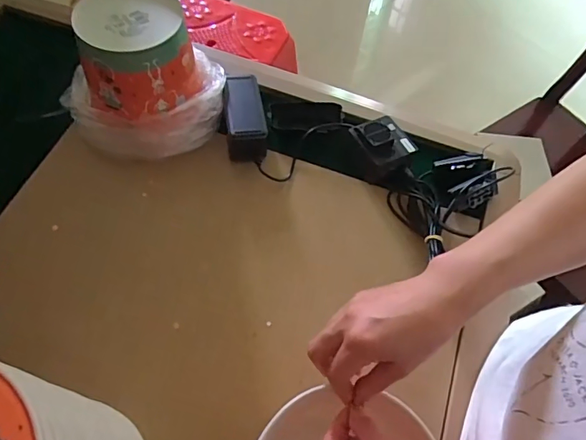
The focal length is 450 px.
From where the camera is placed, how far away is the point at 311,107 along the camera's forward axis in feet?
2.25

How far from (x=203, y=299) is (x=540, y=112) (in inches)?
42.84

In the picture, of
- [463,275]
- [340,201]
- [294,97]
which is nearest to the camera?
[463,275]

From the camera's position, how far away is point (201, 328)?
0.54 m

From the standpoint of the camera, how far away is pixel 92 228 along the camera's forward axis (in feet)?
1.95

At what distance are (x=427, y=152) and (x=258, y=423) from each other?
1.390 ft

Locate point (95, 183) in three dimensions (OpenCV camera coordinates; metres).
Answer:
(-0.270, -0.050, 0.619)

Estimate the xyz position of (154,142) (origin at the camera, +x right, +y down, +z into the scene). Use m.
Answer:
(-0.186, -0.103, 0.607)

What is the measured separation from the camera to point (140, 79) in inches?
21.63

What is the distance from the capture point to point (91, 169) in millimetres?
625

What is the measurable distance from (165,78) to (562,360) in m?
0.51

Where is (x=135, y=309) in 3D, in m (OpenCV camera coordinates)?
(-0.191, 0.108, 0.546)

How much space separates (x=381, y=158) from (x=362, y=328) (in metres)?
0.34

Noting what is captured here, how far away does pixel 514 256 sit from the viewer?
13.35 inches

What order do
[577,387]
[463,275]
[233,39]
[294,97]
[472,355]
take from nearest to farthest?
[577,387] → [463,275] → [472,355] → [294,97] → [233,39]

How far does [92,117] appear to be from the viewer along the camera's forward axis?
1.957 ft

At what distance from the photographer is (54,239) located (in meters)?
0.58

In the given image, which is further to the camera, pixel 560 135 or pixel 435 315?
pixel 560 135

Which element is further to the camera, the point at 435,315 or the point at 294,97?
the point at 294,97

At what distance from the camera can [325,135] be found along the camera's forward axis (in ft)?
2.16

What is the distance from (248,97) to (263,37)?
1.500 feet

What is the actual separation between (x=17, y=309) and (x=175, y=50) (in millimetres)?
360

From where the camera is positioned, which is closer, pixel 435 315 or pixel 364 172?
pixel 435 315
